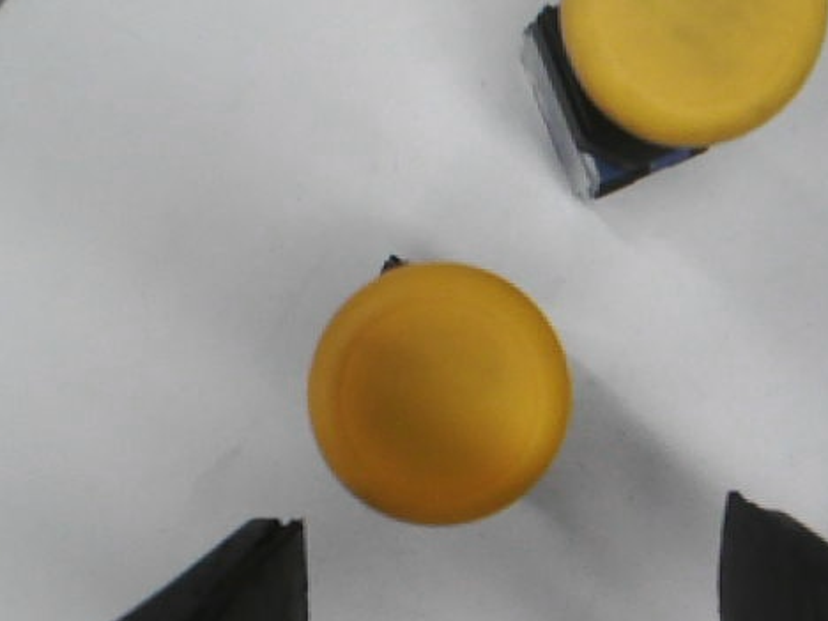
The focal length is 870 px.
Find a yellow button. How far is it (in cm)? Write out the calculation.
Location: (441, 384)
Opposite edges: (308, 393), (570, 393)
Span in pixels = 570 - 308 = 262 px
Actual span ≈ 3.8 cm
Depth = focal length · actual span / span in pixels = 870 · 3.8 / 262 = 12.6 cm
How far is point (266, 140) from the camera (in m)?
0.19
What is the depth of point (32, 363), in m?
0.20
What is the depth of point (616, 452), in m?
0.21
